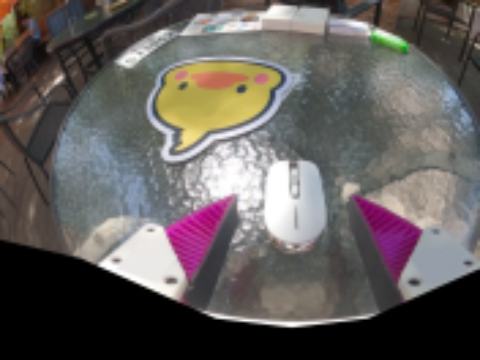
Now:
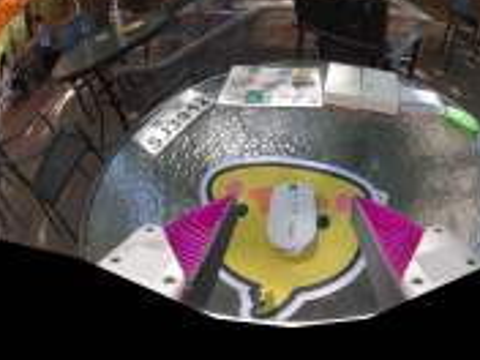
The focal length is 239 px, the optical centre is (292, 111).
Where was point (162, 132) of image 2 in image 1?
[136, 54]
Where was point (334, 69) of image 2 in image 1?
[274, 8]
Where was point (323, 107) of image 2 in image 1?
[261, 31]
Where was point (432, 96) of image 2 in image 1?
[361, 24]
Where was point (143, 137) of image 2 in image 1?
[121, 59]
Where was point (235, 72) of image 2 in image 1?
[199, 17]
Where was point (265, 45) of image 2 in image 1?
hidden
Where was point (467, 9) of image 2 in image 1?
out of view
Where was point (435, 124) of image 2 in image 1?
[360, 41]
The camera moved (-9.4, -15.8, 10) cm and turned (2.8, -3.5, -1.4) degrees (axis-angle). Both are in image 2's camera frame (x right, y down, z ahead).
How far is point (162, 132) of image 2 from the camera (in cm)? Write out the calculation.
Same point in image 1: (136, 54)
Lens distortion: too large to triangulate
Depth ≈ 39.8 cm
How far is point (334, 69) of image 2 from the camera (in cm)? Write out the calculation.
Same point in image 1: (274, 8)
Lens distortion: too large to triangulate
Depth ≈ 51.4 cm
